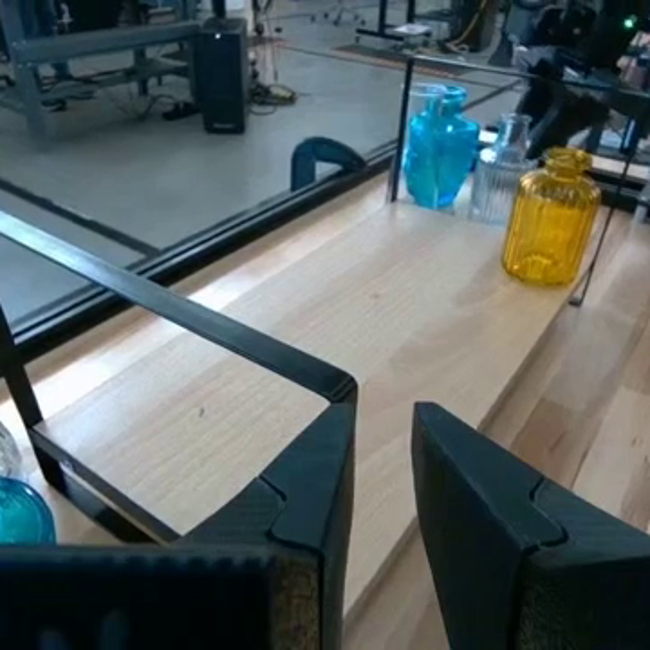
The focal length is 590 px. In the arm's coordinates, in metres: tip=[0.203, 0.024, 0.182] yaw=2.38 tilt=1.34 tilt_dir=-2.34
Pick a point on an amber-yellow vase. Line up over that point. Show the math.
Amber-yellow vase: at (558, 195)
Where the gripper would land: below the image
Offset right in the image ~ 0.157 m
Offset up in the image ~ 0.335 m
Image right, in the arm's axes = (cos(yaw), sin(yaw)) = (cos(2.38), sin(2.38)) = (-0.724, 0.690)
Image up, in the arm's axes = (-sin(yaw), cos(yaw)) = (-0.690, -0.724)
Move = offset right * image right + offset up * image up = 0.157 * (-0.724, 0.690) + 0.335 * (-0.690, -0.724) = (-0.345, -0.134) m
Target = tip + move = (0.203, 0.024) + (-0.345, -0.134) = (-0.142, -0.110) m
Distance to move = sqrt((-0.345)**2 + (-0.134)**2) = 0.370 m
Already lined up (within 0.02 m)? 0.370 >= 0.02, so no
